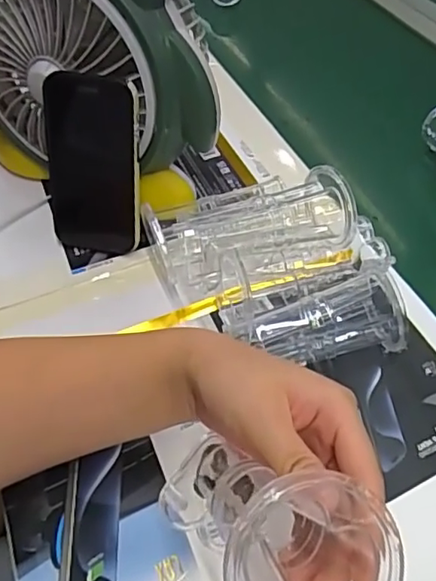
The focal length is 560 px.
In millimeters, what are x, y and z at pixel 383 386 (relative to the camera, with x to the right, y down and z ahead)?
(121, 69, 416)

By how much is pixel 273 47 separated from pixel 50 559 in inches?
45.06

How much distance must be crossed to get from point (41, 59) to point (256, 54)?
0.94m

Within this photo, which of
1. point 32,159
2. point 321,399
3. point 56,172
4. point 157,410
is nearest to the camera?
point 321,399

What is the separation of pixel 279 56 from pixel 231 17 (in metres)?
0.17

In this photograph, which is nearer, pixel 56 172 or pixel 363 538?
pixel 363 538

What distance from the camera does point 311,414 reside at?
27.8 centimetres

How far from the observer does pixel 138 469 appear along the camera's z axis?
0.39m

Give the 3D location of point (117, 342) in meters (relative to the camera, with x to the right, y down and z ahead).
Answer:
(-0.060, 0.030, 0.349)

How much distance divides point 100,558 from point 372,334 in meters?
0.23

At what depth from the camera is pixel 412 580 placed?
343 mm

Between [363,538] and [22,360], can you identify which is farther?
[22,360]

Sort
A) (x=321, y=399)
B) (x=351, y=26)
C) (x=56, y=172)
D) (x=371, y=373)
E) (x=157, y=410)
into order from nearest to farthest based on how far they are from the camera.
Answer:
(x=321, y=399) → (x=157, y=410) → (x=371, y=373) → (x=56, y=172) → (x=351, y=26)

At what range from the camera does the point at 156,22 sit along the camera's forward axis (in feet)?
1.36

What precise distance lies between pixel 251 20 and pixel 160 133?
0.79 meters

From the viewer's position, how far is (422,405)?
404 mm

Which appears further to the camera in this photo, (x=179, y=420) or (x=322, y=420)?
(x=179, y=420)

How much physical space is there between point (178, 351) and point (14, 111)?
1.117 feet

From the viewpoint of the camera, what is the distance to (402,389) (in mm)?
414

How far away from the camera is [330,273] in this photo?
452 millimetres

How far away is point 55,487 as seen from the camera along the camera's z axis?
0.38 m

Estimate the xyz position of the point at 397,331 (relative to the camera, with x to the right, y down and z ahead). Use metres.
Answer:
(0.131, 0.030, 0.411)

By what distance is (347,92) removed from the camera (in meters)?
1.25
